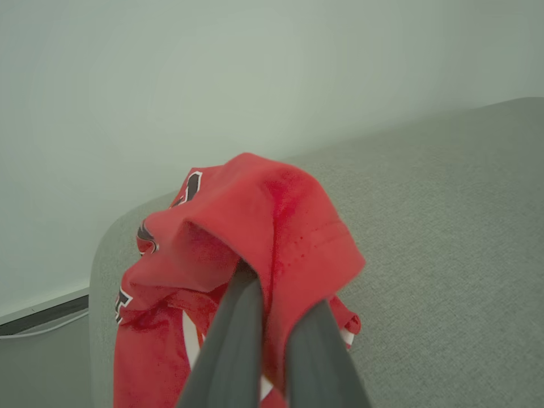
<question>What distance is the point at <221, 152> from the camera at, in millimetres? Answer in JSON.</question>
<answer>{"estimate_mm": 477}</answer>
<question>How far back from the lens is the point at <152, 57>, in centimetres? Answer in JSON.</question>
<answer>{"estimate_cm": 34.9}</answer>
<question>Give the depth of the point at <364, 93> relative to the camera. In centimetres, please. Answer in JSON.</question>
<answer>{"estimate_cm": 48.7}</answer>
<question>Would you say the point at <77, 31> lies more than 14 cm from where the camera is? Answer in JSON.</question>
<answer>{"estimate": true}</answer>
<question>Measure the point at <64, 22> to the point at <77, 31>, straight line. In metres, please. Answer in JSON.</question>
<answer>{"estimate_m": 0.014}</answer>
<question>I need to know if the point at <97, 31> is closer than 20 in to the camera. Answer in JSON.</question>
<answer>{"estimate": true}</answer>
